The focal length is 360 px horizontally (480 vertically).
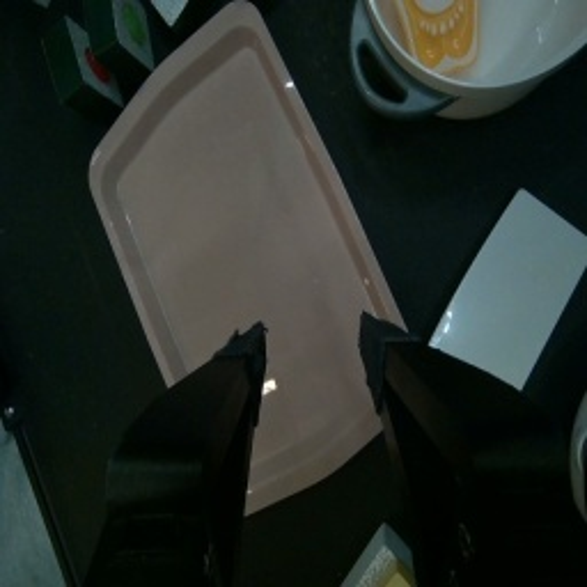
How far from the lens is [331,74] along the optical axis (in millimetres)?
223

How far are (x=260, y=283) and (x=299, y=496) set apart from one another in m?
0.108

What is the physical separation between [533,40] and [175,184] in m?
0.224

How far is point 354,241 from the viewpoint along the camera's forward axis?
8.51 inches

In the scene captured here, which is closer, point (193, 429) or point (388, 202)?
point (193, 429)

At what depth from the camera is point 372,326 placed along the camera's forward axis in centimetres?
13.1

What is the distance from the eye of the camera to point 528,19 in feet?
0.638

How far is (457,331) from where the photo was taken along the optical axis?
8.06 inches

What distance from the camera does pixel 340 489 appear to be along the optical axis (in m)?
0.229

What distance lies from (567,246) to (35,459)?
15.32 inches

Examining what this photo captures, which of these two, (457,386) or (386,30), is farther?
(386,30)

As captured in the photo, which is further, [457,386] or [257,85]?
[257,85]

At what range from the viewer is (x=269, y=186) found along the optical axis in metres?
0.234

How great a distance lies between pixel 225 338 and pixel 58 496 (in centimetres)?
17.8

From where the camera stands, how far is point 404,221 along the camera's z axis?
8.46 inches

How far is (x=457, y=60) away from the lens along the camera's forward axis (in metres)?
0.192

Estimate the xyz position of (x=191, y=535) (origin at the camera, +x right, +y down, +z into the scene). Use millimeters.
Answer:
(-20, 34, 69)

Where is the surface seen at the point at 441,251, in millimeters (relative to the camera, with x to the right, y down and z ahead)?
(86, -22, 211)

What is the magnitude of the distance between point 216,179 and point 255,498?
16.1 cm

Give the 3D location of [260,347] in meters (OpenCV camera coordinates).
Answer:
(-0.013, 0.013, 0.136)

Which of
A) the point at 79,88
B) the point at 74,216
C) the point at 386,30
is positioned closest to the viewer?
the point at 386,30

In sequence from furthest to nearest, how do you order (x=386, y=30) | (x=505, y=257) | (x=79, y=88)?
1. (x=79, y=88)
2. (x=505, y=257)
3. (x=386, y=30)

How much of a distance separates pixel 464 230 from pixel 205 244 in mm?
164
